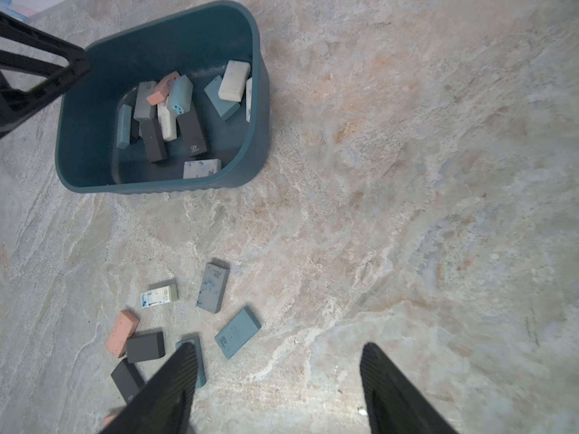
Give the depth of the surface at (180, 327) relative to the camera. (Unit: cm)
27.4 centimeters.

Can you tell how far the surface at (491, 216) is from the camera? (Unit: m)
It's 0.207 meters away.

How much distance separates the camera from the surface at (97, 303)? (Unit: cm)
The camera is 31.0 centimeters from the surface at (97, 303).

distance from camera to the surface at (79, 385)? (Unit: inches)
Estimated at 11.9 inches.

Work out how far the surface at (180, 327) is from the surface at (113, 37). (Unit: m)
That's roughly 0.305 meters.

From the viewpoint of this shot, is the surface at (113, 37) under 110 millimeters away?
no

